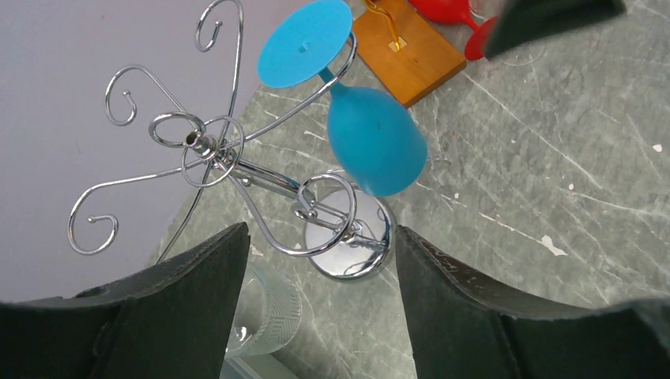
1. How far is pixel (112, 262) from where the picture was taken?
24.5 inches
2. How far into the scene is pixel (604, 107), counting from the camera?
17.9 inches
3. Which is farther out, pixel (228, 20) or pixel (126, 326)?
pixel (228, 20)
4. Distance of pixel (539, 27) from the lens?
8.5 inches
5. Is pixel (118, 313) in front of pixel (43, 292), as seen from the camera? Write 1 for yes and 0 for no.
1
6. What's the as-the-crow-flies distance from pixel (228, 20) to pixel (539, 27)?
20.9 inches
